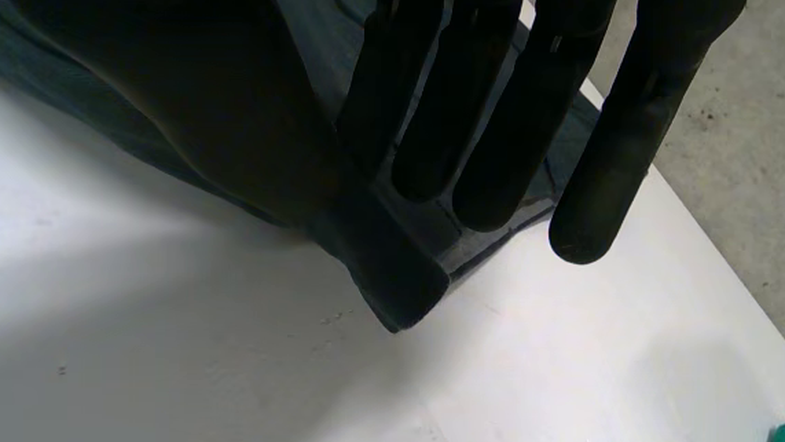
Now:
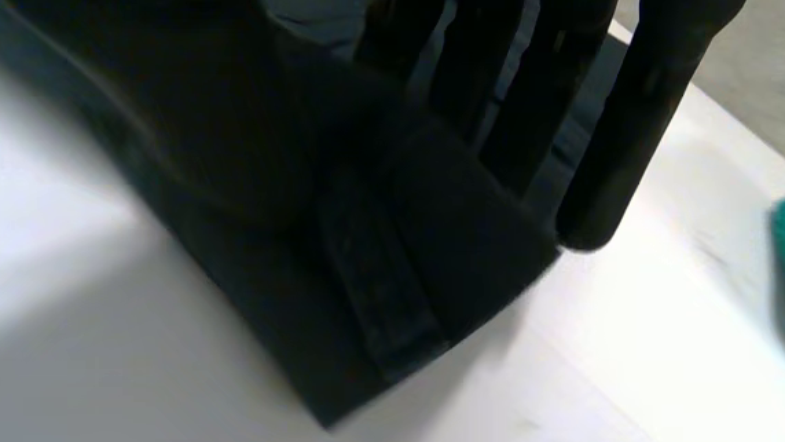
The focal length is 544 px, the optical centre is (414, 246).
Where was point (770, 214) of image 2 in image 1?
[771, 435]
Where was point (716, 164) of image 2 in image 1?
[728, 366]
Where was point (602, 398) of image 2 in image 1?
out of view
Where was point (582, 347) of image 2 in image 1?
out of view
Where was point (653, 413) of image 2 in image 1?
out of view
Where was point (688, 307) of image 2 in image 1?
out of view
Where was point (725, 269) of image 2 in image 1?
out of view
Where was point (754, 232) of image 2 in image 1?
out of view
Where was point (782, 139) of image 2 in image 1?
out of view
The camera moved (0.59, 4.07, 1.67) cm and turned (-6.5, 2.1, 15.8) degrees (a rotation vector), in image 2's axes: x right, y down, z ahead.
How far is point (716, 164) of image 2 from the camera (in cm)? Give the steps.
In image 1: (728, 366)
Lens distortion: small
Corrected for the turn = (728, 366) rotated by (6.5, -2.1, -15.8) degrees = (711, 218)
Shift in y = 218 - 164 = 54 px
Pixels from centre = 218 - 246 = -28 px
Depth = (focal length * move down - pixels from centre * move ahead) / shift = (544 * 4.07 - (-28) * 1.67) / 54 = (2214.08 - (-46.76)) / 54 = 2260.84 / 54 = 41.9 cm
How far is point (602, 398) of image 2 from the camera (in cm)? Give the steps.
In image 1: out of view, so can't triangulate
Estimated depth: about 17.2 cm
